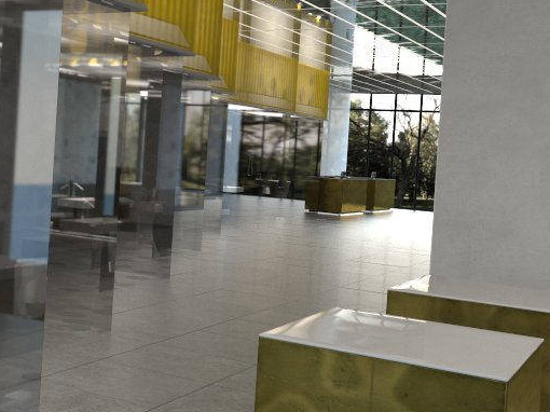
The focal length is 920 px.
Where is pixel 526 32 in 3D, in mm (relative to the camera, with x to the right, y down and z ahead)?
(2562, -1880, 11166)

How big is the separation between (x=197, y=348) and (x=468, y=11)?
4.82 m

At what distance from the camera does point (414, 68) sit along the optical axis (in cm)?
3804

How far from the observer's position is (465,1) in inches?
447

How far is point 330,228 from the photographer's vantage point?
1287 inches

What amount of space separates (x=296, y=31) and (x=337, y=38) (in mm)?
1575

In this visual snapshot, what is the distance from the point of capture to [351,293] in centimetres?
1677

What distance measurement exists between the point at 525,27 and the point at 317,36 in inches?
716

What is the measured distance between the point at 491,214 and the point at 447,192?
0.49 metres

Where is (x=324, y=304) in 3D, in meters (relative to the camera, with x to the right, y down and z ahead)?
(0.66, 1.50, 15.19)

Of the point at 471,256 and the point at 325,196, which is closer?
the point at 471,256

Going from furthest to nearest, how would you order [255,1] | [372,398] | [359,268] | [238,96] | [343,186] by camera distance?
[343,186] > [238,96] > [255,1] > [359,268] > [372,398]

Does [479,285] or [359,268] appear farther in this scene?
[359,268]

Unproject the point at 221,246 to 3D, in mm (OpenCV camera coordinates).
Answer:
(-1277, 976, 22913)

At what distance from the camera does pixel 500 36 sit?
443 inches

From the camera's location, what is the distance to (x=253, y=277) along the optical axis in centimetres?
1759

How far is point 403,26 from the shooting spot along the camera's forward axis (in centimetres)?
2661

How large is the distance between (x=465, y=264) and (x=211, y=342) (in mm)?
2886

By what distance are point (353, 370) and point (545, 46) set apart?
655cm

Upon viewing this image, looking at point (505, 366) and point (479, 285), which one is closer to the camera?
point (505, 366)

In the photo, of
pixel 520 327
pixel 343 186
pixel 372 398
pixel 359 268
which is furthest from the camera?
pixel 343 186

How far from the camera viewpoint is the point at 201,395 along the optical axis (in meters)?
8.71

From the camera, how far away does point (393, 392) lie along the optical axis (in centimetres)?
551
